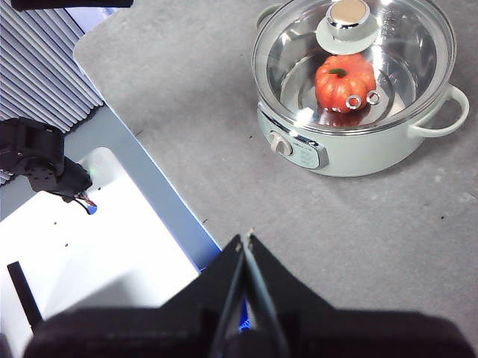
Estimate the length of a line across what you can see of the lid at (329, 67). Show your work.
Actual size ≈ 23.4 cm
Edges: (253, 67), (452, 67)
Size in pixels = 452 − 253 = 199 px
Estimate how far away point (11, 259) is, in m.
0.565
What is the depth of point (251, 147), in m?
0.555
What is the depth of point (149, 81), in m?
0.667
